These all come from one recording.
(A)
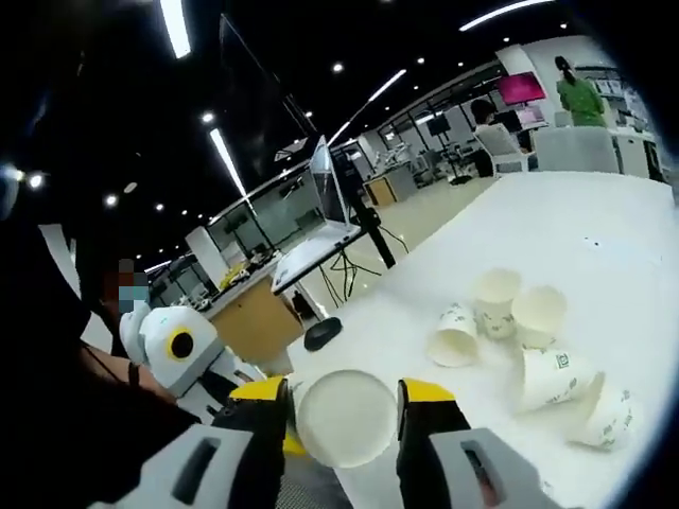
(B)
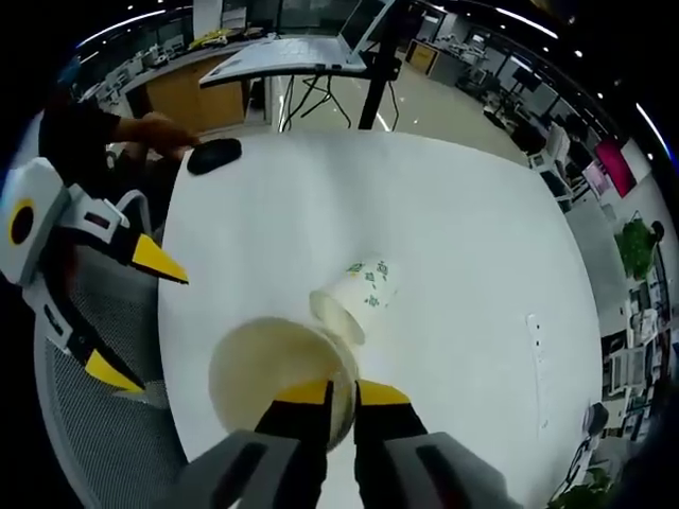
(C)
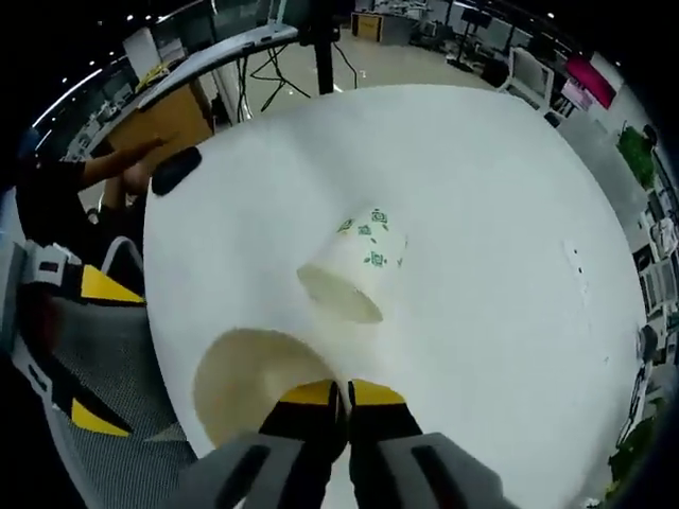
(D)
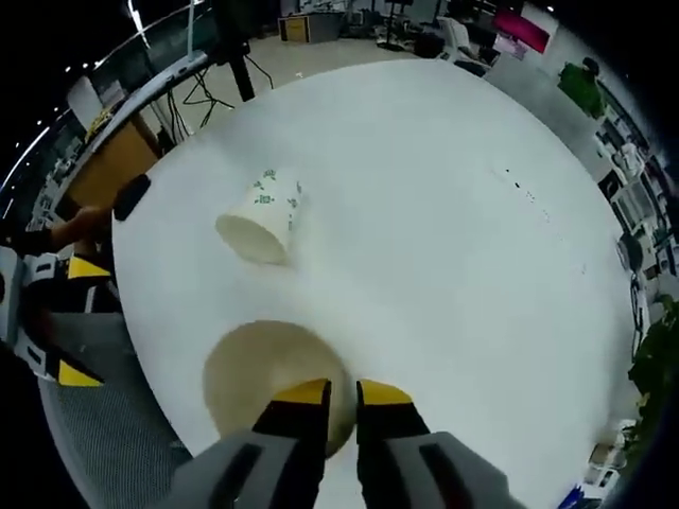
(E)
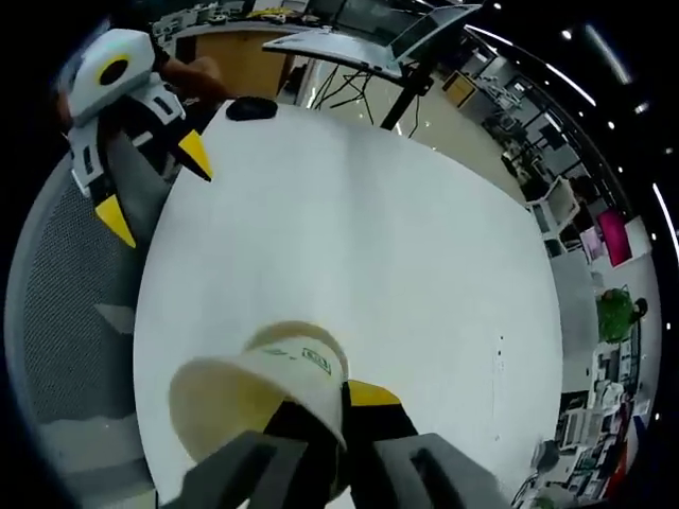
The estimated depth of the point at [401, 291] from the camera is 1.0 feet.
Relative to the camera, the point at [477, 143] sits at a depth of 8.1 feet.
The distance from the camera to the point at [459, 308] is 1.1 feet.
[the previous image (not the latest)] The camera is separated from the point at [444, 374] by 0.6 feet.
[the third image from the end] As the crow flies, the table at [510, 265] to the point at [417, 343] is 0.5 feet.
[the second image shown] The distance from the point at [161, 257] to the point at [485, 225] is 1.6 feet.
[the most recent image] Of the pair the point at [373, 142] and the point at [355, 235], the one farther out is the point at [373, 142].
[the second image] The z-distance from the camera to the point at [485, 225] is 1.2 feet.
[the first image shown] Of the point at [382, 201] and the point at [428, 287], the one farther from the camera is the point at [382, 201].
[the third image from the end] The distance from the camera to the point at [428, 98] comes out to 1.1 feet.
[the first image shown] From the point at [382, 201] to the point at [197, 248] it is 14.1 feet.
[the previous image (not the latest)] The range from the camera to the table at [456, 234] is 0.8 feet.
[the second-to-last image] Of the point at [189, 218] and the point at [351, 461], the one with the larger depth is the point at [189, 218].
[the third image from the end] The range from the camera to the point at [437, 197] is 0.8 feet.
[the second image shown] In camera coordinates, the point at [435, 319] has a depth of 0.9 feet.
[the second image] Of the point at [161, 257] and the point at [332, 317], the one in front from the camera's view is the point at [161, 257].
